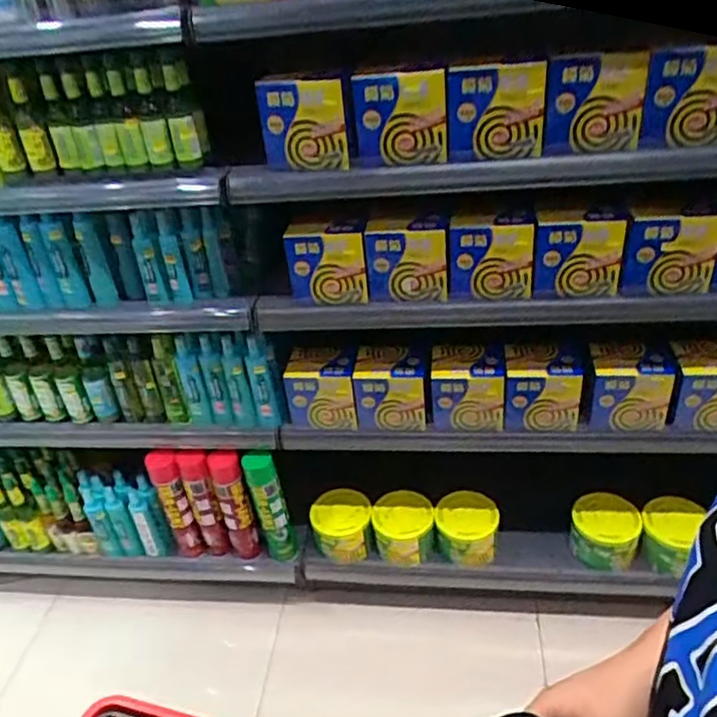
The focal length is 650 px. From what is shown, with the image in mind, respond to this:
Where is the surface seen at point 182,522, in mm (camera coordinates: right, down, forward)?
(-388, 361, 1440)

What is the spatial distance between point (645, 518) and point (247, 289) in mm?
937

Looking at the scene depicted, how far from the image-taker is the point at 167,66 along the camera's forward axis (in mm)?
994

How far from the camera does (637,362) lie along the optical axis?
115.4 centimetres

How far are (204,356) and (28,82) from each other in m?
0.541

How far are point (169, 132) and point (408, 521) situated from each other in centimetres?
90.8

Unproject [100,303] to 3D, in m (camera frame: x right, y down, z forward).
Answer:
(-0.482, -0.102, 1.221)

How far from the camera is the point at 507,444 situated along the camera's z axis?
125.6 cm

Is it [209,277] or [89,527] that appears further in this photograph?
[89,527]

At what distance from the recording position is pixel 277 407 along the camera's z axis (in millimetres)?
1276

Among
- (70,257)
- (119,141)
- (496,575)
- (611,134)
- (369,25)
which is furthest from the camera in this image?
(496,575)

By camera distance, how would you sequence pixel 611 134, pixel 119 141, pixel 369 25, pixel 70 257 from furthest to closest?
pixel 70 257
pixel 119 141
pixel 611 134
pixel 369 25

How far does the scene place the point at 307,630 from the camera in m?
1.495

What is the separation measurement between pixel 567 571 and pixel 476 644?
0.268 m

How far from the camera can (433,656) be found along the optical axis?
1437 mm

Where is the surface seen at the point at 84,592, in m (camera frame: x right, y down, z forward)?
(-0.678, 0.579, 1.615)

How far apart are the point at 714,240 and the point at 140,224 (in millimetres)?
922

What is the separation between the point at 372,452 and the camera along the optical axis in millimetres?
1315

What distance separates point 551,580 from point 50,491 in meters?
1.127

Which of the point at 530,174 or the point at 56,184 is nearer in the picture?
the point at 530,174

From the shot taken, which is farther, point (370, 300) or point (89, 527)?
point (89, 527)

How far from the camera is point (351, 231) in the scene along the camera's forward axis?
3.477 ft

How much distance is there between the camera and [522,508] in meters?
1.429
